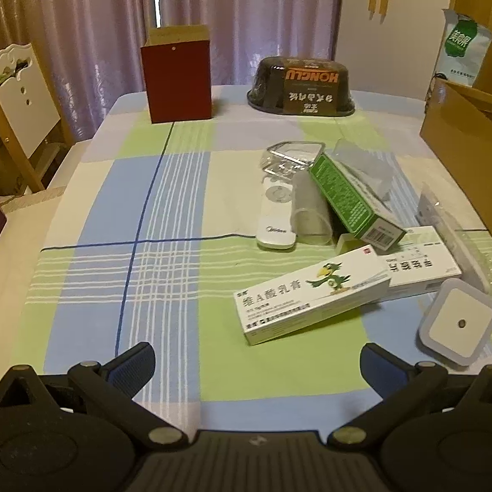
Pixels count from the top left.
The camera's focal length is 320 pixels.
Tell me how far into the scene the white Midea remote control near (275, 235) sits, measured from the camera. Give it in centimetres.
31.4 centimetres
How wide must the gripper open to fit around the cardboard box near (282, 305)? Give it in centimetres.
4.5 centimetres
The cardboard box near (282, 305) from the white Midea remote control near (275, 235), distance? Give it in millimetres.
96 millimetres
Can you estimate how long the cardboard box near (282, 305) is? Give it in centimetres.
12.4 centimetres
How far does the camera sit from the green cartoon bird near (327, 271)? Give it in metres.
0.251 metres
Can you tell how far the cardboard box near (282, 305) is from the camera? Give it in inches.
9.5 inches
